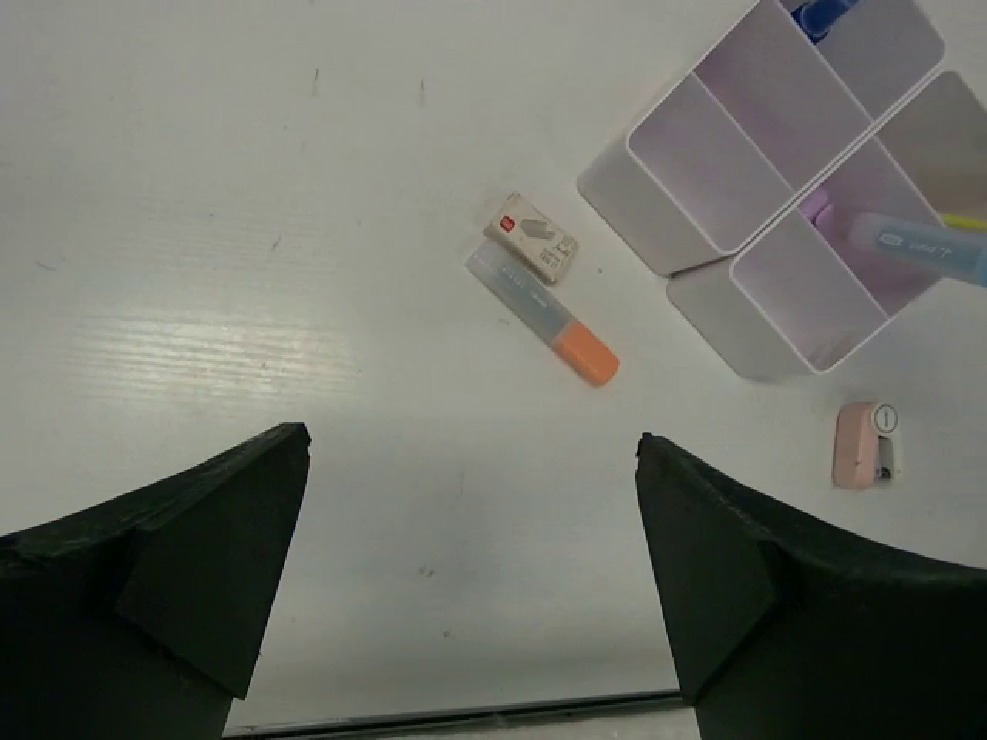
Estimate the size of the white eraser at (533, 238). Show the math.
True size ≈ 5.5 cm
Opposite edges: (499, 212), (568, 266)
Size in pixels = √((568 - 499)² + (266 - 212)²) = 88 px
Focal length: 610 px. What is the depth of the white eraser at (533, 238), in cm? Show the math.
Depth = focal length × true size / size in pixels = 610 × 5.5 / 88 = 38.1 cm
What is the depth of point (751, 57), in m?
0.349
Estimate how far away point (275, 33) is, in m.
0.353
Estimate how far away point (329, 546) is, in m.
0.348
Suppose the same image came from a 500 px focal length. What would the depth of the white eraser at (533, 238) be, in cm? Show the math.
Depth = focal length × true size / size in pixels = 500 × 5.5 / 88 = 31.2 cm
